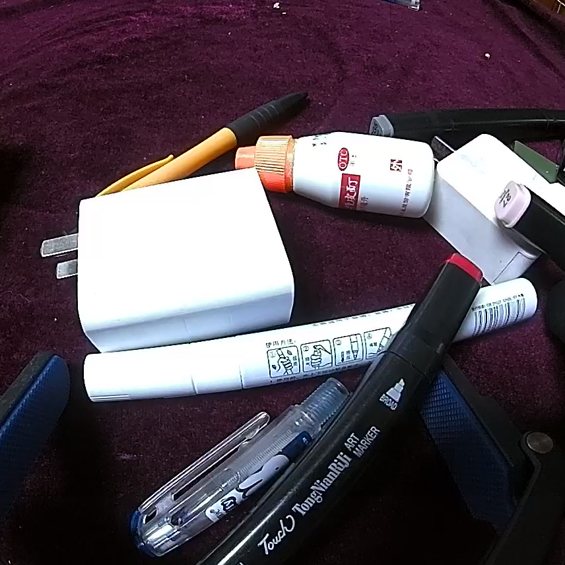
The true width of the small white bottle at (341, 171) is 26 millimeters.
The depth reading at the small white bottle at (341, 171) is 129 millimeters.
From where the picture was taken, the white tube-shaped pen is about 104 millimeters away.
